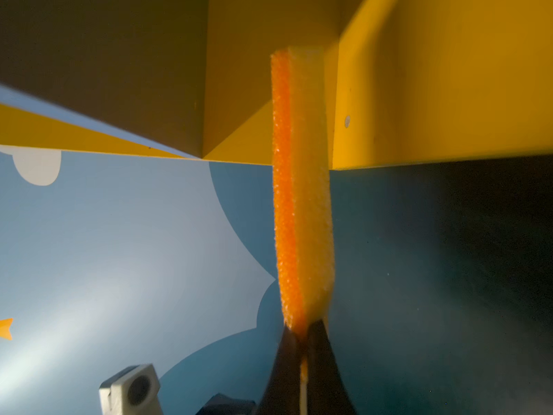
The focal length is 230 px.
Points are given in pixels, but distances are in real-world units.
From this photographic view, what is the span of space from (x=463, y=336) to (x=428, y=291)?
22 mm

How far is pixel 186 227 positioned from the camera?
0.60m

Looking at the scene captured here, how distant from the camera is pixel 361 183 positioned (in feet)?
0.61

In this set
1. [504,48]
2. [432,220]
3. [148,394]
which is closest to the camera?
[504,48]

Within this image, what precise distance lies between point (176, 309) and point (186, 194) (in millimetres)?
273

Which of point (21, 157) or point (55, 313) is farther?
point (55, 313)

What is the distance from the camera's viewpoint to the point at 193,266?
0.62 meters

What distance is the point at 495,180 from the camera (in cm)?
7.8

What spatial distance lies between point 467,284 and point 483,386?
0.112 ft

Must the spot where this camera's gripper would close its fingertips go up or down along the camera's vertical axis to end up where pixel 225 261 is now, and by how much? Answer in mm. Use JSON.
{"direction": "down", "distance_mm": 83}

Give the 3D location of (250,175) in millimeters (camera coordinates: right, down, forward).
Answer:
(-63, -77, 595)

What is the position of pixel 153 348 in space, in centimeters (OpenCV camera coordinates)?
(-30.1, 32.4, 63.8)

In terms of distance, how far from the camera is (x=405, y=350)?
0.431ft

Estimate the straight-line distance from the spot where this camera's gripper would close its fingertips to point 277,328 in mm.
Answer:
623

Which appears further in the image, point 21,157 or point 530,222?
point 21,157

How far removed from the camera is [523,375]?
0.07 metres

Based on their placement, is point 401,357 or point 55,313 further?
point 55,313

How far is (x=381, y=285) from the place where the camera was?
0.15 meters

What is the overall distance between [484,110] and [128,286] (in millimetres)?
716

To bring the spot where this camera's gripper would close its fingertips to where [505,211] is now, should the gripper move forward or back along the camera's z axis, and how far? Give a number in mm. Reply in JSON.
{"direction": "back", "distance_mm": 22}

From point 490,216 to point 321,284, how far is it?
0.07 meters

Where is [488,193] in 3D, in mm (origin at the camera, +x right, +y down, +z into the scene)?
(81, -5, 81)

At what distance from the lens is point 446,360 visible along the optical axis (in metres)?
0.10

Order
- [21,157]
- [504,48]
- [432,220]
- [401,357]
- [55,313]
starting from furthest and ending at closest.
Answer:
[55,313], [21,157], [401,357], [432,220], [504,48]

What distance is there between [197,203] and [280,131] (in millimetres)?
543

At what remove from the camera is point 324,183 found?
8.7cm

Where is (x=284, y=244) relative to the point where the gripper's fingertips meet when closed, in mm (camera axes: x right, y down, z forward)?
(-5, -31, -10)
